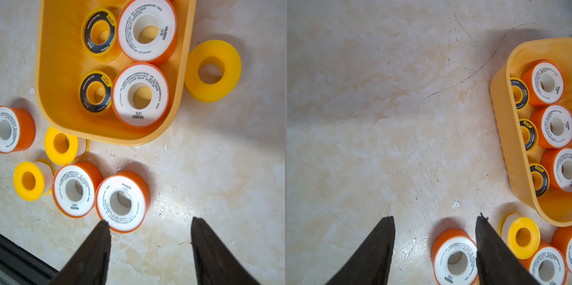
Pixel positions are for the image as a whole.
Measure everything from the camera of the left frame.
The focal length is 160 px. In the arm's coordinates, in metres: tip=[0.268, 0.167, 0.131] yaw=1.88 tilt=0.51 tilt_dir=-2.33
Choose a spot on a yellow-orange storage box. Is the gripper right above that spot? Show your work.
Yellow-orange storage box: at (56, 61)
Where the gripper would land: (176, 177)
Error right in the picture ≈ -0.146 m
Error up in the picture ≈ 0.137 m
Picture right, in the arm's axes = (cos(yaw), sin(yaw)) = (cos(1.88), sin(1.88)) = (-0.304, 0.953)
Picture up, in the arm's axes = (-sin(yaw), cos(yaw)) = (-0.953, -0.304)
Move = error right × picture right + error up × picture up = -0.146 × (-0.304, 0.953) + 0.137 × (-0.953, -0.304) = (-0.086, -0.181) m
Goal = tip + move = (0.268, 0.167) + (-0.086, -0.181) = (0.182, -0.014) m
Distance to move = √((-0.086)² + (-0.181)²) = 0.200 m
Lined up (within 0.02 m)? 0.200 ≥ 0.02, so no
